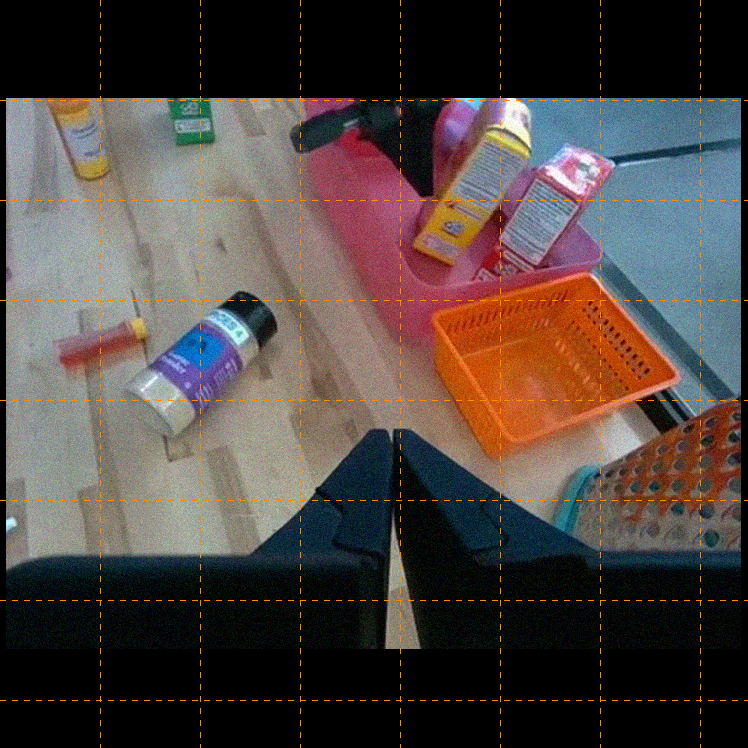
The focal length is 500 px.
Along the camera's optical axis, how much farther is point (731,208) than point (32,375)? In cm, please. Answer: roughly 186.8 centimeters
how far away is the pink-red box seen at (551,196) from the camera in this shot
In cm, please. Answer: roughly 35.5 centimeters
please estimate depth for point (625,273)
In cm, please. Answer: roughly 187.8 centimeters
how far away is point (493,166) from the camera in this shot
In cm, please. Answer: roughly 37.8 centimeters
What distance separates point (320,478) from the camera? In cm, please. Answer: roughly 34.0 centimeters
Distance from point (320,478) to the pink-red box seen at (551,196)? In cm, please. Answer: roughly 25.6 centimeters
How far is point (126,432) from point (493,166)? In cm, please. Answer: roughly 33.2 centimeters
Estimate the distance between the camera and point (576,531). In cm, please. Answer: roughly 33.0 centimeters
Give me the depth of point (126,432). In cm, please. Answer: roughly 33.7 centimeters
